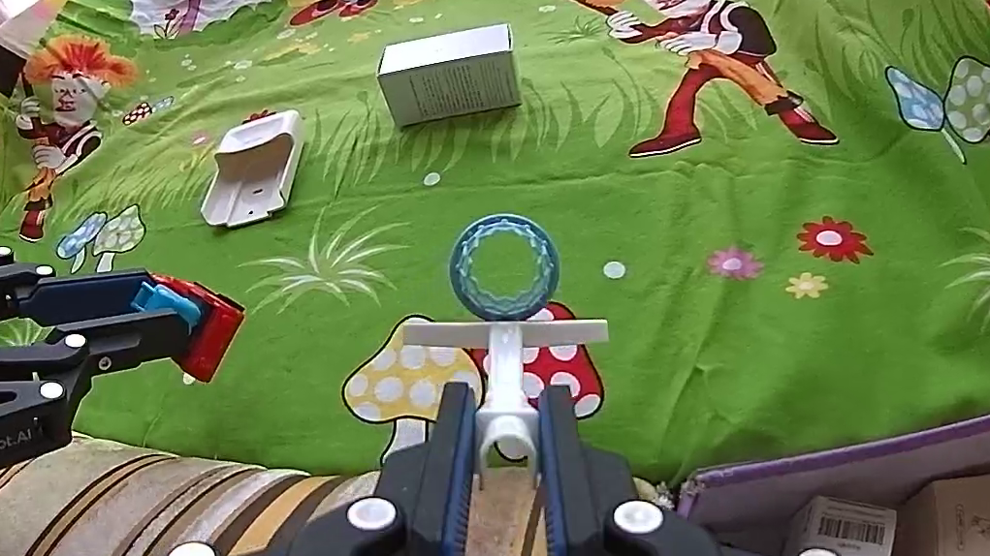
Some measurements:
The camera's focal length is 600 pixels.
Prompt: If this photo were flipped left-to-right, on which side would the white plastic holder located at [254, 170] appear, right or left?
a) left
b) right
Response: b) right

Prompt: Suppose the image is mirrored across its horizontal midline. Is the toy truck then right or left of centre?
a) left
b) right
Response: a) left

